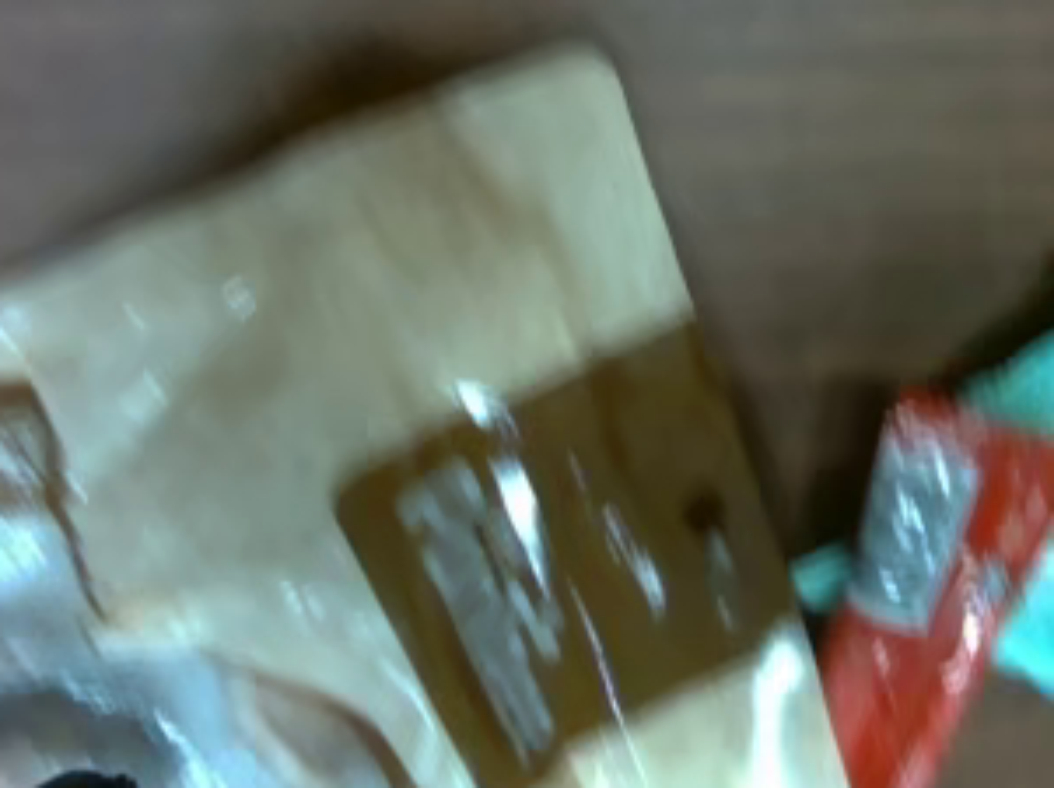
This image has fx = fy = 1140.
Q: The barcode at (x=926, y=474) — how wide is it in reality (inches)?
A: 0.6 in
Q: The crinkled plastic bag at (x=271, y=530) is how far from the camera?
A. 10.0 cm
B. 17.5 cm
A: B
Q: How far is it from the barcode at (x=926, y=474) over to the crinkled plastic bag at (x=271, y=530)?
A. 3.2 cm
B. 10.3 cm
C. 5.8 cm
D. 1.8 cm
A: B
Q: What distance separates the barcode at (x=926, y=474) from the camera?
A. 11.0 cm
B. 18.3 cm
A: B
